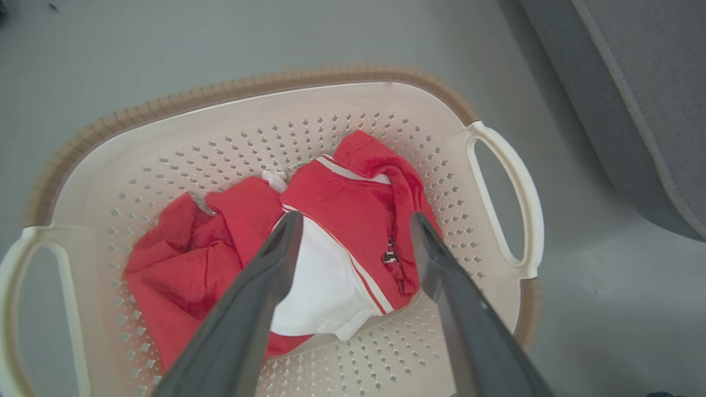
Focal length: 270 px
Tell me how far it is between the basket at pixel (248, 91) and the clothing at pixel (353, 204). 13.4 centimeters
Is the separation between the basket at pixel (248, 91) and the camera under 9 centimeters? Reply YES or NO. NO
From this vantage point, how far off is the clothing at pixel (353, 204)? 26.5 centimeters
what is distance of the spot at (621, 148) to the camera 30.3 centimeters
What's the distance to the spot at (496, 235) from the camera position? 21.2 centimeters
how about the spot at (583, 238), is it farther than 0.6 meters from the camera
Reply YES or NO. NO
